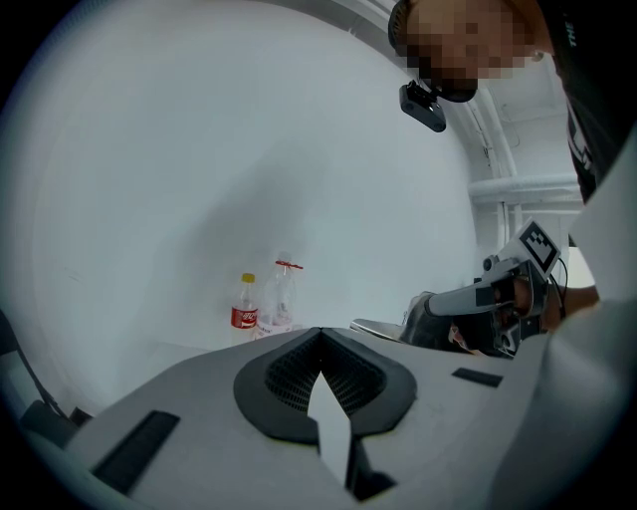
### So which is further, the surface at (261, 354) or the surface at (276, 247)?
The surface at (276, 247).

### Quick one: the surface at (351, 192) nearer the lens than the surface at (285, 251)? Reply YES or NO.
NO.

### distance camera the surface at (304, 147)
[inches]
15.4 in.

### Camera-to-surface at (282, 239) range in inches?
15.4 in.

